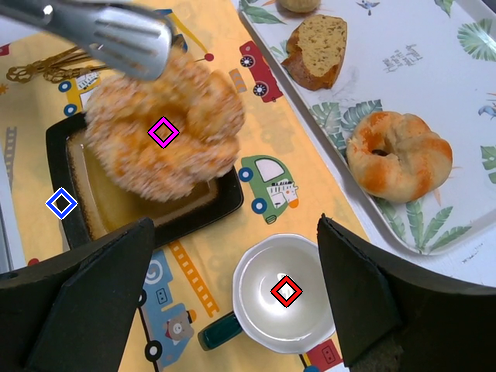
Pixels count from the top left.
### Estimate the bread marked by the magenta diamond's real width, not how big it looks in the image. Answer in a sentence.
The real-world width of the bread marked by the magenta diamond is close to 120 millimetres.

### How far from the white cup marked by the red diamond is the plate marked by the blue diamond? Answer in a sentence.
The distance from the plate marked by the blue diamond to the white cup marked by the red diamond is 267 millimetres.

